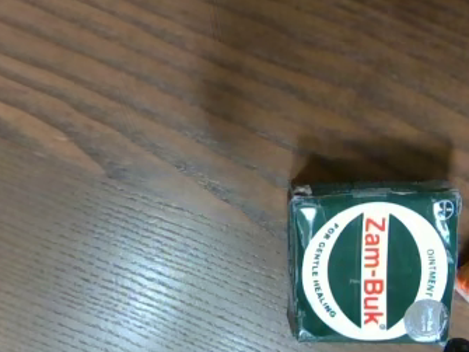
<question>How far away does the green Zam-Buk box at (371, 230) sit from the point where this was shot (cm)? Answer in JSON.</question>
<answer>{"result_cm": 17.2}</answer>
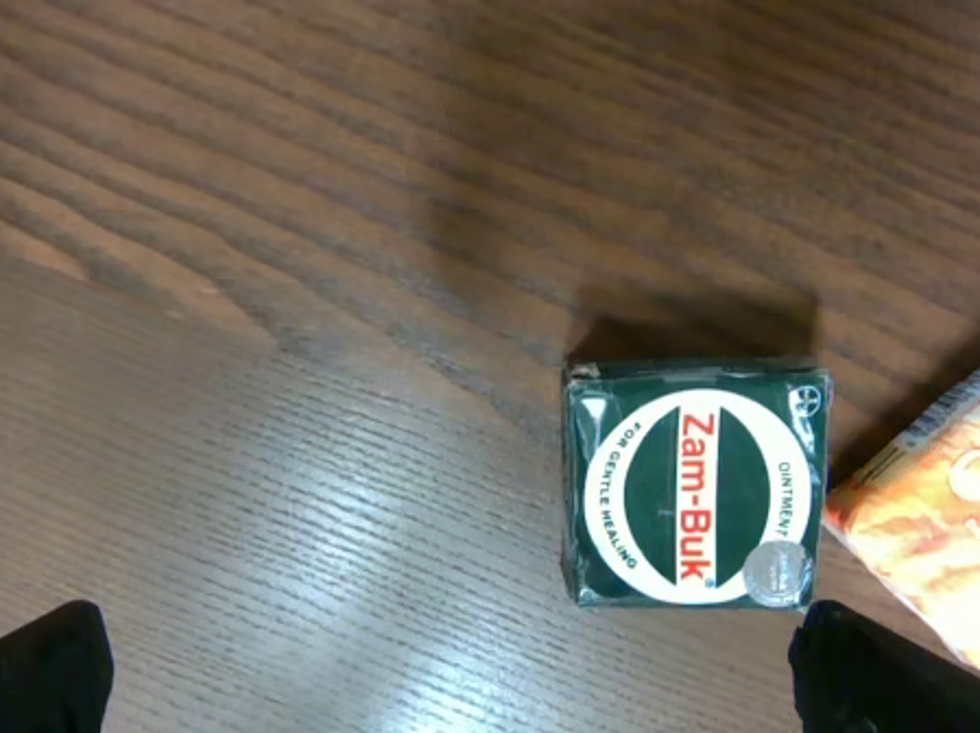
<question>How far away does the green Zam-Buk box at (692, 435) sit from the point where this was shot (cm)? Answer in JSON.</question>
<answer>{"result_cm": 17.2}</answer>
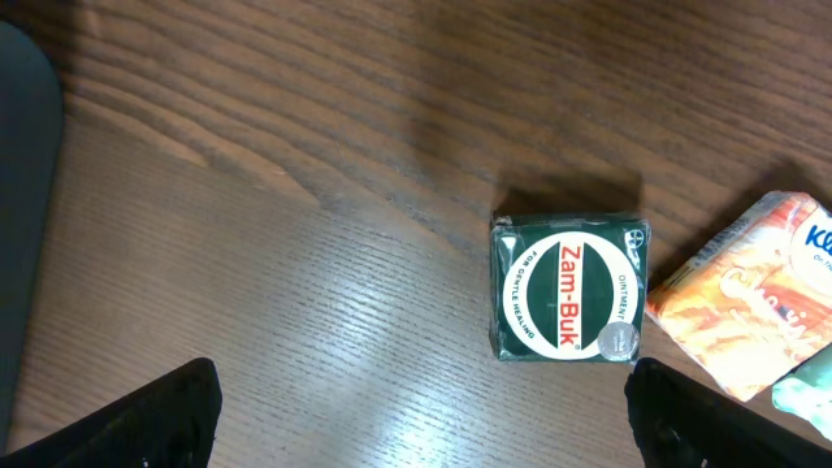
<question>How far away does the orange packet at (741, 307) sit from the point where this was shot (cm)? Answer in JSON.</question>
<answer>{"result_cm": 16.6}</answer>
